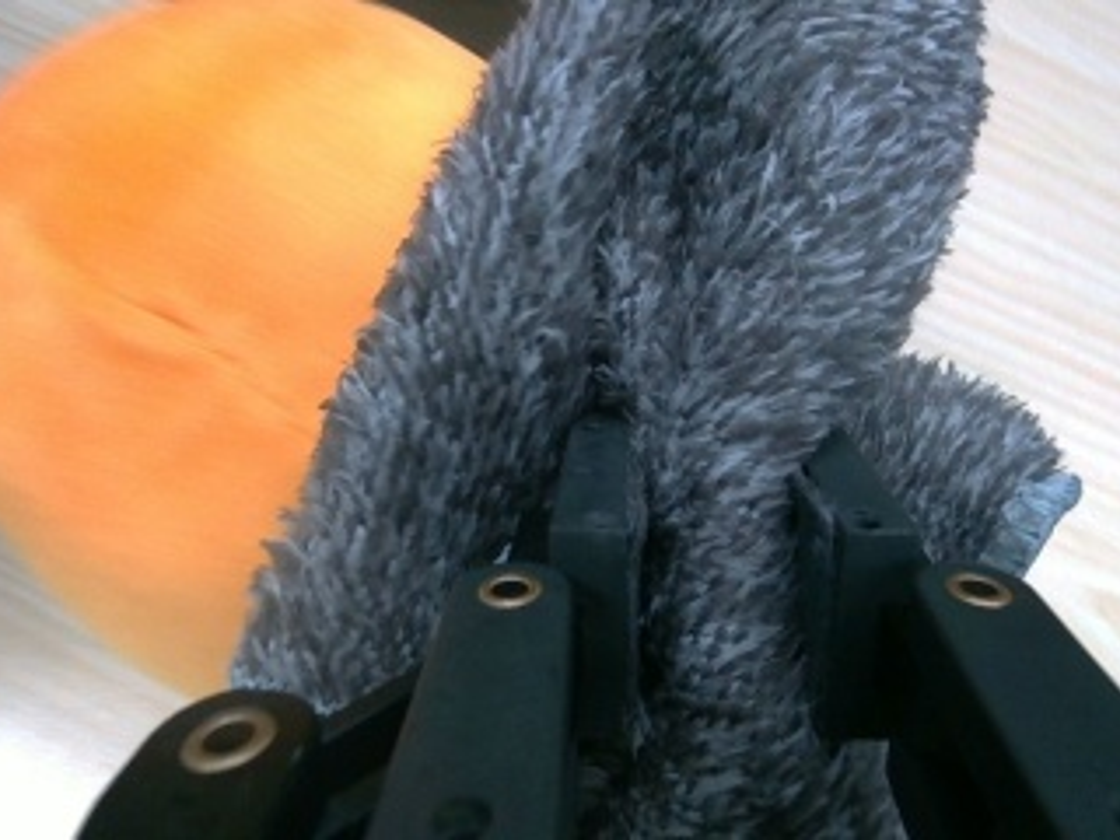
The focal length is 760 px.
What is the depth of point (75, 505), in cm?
11.1
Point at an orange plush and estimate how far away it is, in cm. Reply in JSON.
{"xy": [155, 218], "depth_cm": 11.8}
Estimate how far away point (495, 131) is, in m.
0.09
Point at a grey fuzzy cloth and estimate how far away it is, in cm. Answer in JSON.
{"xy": [670, 253], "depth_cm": 9.3}
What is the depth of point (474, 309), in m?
0.09
